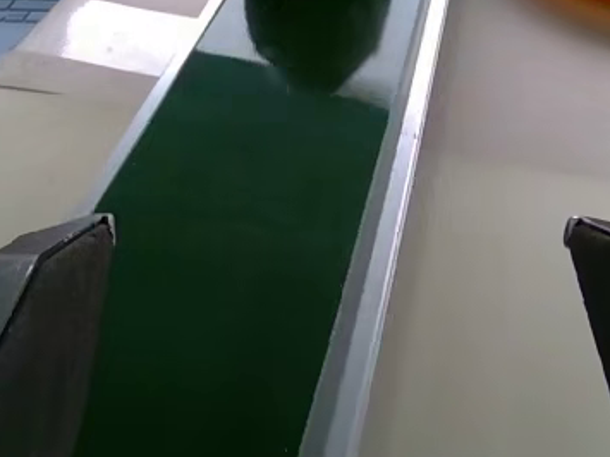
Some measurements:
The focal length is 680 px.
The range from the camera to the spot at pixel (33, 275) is 0.074 m.
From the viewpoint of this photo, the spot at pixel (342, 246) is 0.180 m away.
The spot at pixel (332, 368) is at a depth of 0.154 m.
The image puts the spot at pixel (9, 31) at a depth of 0.514 m.
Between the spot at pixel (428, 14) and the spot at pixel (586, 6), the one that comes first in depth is the spot at pixel (428, 14).
